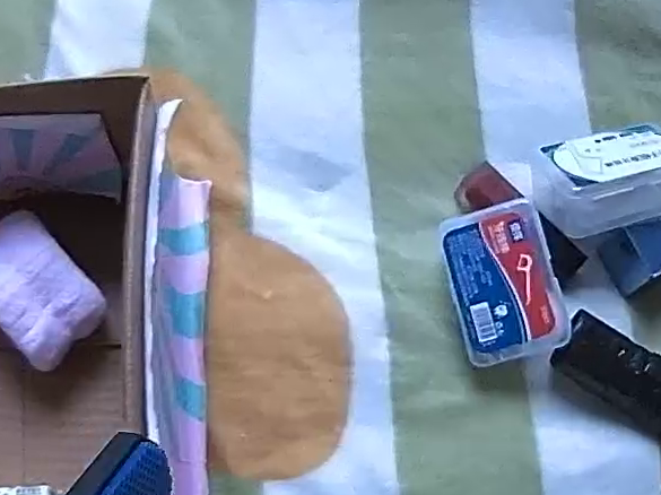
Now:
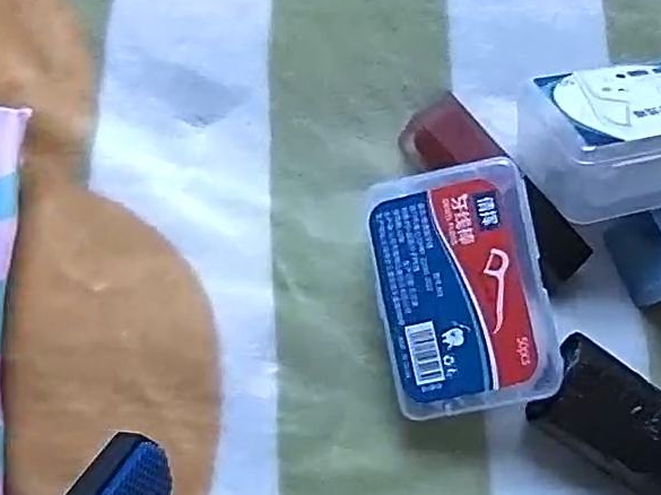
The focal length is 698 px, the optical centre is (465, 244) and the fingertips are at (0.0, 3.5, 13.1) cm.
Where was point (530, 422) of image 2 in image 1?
[554, 366]
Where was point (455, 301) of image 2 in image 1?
[501, 288]
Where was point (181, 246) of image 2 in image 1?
[319, 267]
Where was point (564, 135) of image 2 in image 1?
[561, 182]
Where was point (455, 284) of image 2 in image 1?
[500, 277]
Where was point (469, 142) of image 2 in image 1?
[500, 191]
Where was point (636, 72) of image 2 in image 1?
[608, 137]
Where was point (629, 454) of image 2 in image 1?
[620, 383]
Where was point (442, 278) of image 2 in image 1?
[491, 274]
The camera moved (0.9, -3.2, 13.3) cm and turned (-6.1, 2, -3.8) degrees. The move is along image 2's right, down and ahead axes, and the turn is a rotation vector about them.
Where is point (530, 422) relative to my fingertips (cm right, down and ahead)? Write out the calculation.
Match in image 1: (554, 366)
Lens distortion: small
Corrected for the turn = (554, 366) rotated by (6.1, -2, 3.8) degrees = (523, 295)
Shift in y = 295 - 422 = -127 px
Pixels from centre = 295 - 244 = 51 px
Depth = (focal length · move down - pixels from centre · move ahead) / shift = (698 · (-3.2) - 51 · 13.3) / (-127) = (-2233.6 - 678.3) / (-127) = -2911.9 / (-127) = 22.9 cm
Right of the camera ≈ 2.2 cm
Down from the camera ≈ 6.0 cm
Offset = (right, down, depth) - fingertips = (2.2, 6.0, 22.9) - (0.0, 3.5, 13.1) = (2.2, 2.5, 9.8) cm
Would the fingertips close on that exact spot? no
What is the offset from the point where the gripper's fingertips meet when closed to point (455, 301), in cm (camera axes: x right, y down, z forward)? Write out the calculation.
Match in image 1: (501, 288)
Lens distortion: small
Corrected for the turn = (501, 288) rotated by (6.1, -2, 3.8) degrees = (476, 215)
Shift in y = 215 - 301 = -86 px
Pixels from centre = 215 - 244 = -29 px
Depth = (focal length · move down - pixels from centre · move ahead) / shift = (698 · (-3.2) - (-29) · 13.3) / (-86) = (-2233.6 - (-385.7)) / (-86) = -1847.9 / (-86) = 21.5 cm
Right of the camera = (x - centre x) · depth / focal length = (455 - 465) · 21.5 / 698 = -0.3 cm
Down from the camera = (y - centre y) · depth / focal length = (301 - 244) · 21.5 / 698 = 1.8 cm
Offset = (right, down, depth) - fingertips = (-0.3, 1.8, 21.5) - (0.0, 3.5, 13.1) = (-0.3, -1.7, 8.4) cm
Would the fingertips close on that exact spot? no
